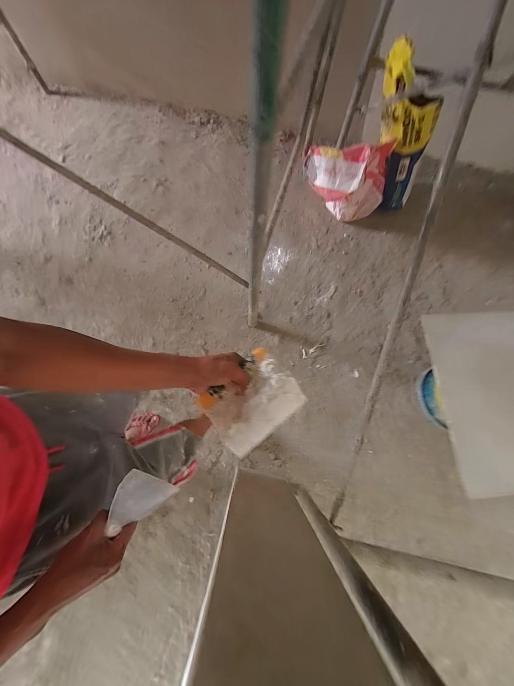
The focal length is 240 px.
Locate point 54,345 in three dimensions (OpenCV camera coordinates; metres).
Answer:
(-0.256, 0.003, 0.308)

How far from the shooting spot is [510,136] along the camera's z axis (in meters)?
1.240

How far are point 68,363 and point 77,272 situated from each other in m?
1.314

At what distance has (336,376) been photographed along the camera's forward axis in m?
1.177

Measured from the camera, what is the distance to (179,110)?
162.3 cm

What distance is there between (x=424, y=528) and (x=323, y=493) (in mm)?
433

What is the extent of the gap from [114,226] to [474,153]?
204.0cm

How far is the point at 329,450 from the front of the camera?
1118mm

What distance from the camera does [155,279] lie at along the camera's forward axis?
1.325 meters

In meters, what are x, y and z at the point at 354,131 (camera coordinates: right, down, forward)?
(0.501, -1.085, 1.256)

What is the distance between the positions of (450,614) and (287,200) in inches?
79.99

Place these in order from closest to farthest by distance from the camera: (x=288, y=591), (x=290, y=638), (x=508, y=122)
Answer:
(x=290, y=638), (x=288, y=591), (x=508, y=122)

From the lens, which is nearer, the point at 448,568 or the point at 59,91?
the point at 448,568

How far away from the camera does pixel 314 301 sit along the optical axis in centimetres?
127.8

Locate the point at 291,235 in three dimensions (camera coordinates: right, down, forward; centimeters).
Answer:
(20.1, -62.0, 140.8)

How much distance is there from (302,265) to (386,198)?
582mm

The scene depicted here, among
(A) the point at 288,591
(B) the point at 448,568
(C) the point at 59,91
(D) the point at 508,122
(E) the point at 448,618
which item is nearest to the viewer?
(A) the point at 288,591

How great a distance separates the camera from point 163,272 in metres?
1.346

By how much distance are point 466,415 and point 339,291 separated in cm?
74.3

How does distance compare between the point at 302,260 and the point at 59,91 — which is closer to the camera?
the point at 302,260

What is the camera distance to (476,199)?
1.538 meters

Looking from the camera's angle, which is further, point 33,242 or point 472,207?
point 472,207

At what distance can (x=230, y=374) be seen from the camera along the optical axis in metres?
0.375
